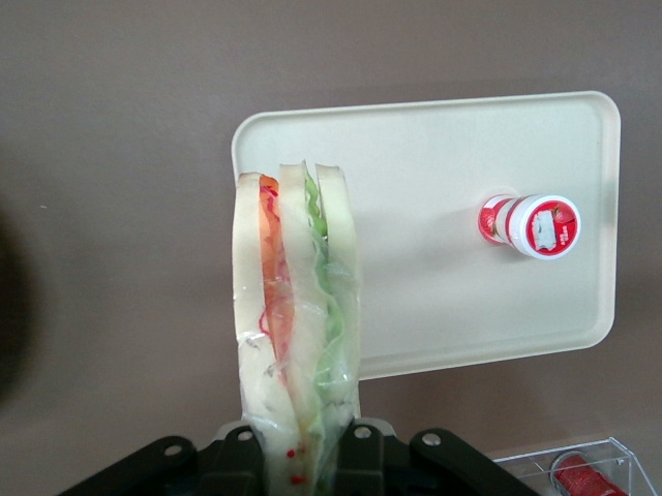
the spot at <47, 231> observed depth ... 14.1 in.
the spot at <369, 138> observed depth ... 14.8 in.
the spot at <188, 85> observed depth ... 13.9 in.
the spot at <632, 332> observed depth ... 17.5 in.
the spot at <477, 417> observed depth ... 17.3 in.
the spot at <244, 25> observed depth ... 13.8 in.
